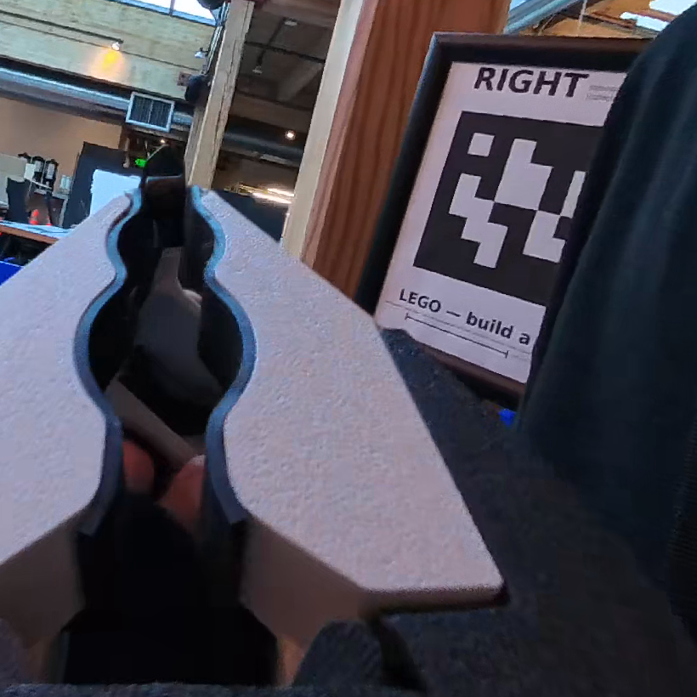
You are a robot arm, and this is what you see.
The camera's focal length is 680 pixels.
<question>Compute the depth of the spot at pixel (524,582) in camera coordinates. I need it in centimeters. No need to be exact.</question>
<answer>7 centimeters</answer>
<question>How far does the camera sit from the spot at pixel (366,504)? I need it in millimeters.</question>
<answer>77 millimeters</answer>
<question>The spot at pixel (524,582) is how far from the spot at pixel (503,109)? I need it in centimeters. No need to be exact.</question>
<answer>62 centimeters</answer>
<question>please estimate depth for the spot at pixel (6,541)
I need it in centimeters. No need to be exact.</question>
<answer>6 centimeters</answer>
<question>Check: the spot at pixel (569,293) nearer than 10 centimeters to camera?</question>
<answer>no</answer>
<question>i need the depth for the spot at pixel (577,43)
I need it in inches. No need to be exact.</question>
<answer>24 inches</answer>
